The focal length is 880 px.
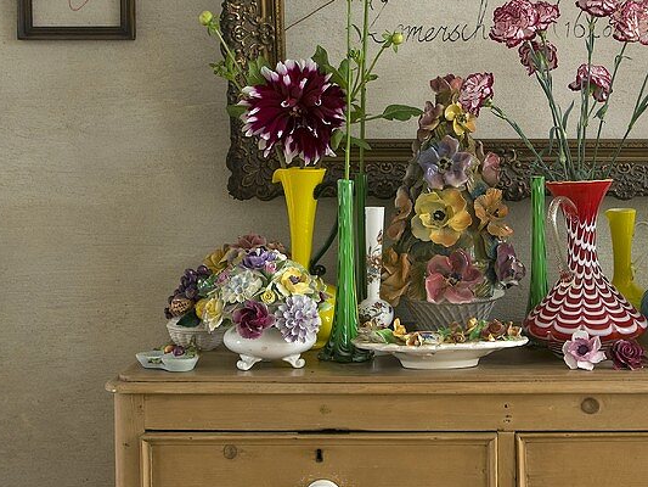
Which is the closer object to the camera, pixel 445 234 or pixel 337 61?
pixel 445 234

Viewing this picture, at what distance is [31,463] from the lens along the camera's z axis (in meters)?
1.96

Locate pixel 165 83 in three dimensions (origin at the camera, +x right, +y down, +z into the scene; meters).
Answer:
(-0.32, -0.33, 1.86)

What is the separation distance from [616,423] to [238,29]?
1.01m

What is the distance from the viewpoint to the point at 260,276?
1.42 metres

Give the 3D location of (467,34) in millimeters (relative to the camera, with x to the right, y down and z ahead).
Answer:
(290, -423, 1733)

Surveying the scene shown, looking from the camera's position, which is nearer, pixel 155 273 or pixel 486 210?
pixel 486 210

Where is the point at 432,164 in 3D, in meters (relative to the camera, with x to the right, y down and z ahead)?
(0.18, -0.13, 1.47)

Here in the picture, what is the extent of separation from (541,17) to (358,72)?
0.37 metres

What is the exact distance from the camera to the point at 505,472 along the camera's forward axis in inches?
52.5

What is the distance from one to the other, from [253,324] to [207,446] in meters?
0.20

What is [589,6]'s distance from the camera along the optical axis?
143cm

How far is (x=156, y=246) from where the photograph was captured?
6.22 feet

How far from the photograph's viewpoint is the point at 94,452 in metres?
1.94

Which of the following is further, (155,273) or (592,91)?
(155,273)

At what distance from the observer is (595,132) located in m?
1.70

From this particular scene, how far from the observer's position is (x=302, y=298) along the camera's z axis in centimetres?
139

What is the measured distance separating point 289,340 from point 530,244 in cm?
59

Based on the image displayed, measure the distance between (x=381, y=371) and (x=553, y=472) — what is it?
302mm

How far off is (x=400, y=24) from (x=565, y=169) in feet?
1.54

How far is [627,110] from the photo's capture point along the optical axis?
1.69 metres
